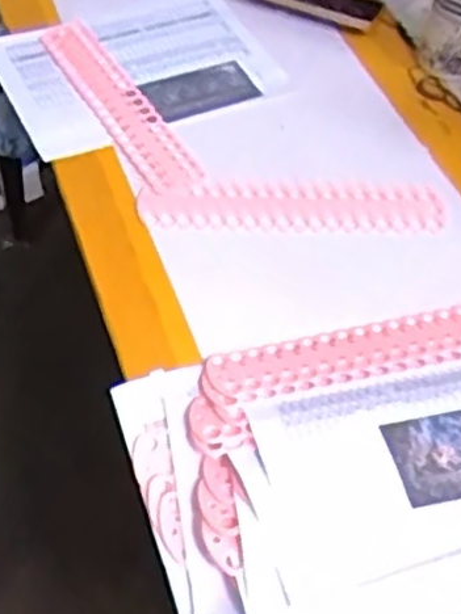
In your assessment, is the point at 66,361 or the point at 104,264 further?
the point at 66,361

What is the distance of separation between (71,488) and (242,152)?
2.331 ft

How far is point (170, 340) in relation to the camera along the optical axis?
0.667m

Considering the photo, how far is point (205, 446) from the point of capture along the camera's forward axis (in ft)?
1.951

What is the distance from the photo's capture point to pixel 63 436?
1.398m

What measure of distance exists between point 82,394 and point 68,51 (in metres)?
0.689

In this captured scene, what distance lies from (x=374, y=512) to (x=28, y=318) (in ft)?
3.914

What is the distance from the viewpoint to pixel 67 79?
2.931 feet

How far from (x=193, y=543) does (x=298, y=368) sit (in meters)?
0.171

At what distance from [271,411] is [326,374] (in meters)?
0.060

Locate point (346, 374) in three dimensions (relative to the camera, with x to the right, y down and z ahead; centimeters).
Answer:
(9.2, 5.5, 64.6)

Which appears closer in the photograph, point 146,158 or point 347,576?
point 347,576

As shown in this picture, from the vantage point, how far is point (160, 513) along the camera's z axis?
57.2cm

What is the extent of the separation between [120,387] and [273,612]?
21.8 cm

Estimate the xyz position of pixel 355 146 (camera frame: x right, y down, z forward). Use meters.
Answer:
(0.128, -0.166, 0.852)

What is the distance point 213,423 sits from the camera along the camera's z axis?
60.6 cm

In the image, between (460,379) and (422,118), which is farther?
(422,118)

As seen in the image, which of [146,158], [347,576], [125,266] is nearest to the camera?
[347,576]

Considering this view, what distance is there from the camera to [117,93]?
883 mm

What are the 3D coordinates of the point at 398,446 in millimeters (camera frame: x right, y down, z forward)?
(122, 102, 585)

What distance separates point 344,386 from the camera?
63.4cm

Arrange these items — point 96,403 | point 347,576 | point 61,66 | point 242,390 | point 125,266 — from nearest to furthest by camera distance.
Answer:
point 347,576, point 242,390, point 125,266, point 61,66, point 96,403

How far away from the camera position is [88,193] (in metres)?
0.772
